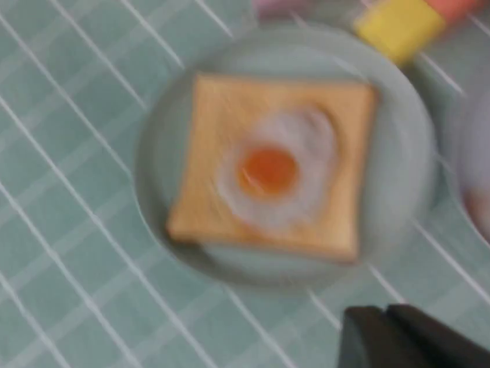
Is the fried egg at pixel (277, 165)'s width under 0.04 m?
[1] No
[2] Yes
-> 1
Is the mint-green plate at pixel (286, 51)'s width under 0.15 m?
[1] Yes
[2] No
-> 2
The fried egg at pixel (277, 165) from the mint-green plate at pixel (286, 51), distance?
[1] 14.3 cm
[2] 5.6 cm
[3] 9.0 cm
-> 3
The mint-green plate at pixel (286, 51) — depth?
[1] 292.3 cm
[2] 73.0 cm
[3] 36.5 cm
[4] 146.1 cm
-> 3
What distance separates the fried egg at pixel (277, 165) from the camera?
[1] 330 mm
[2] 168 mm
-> 1
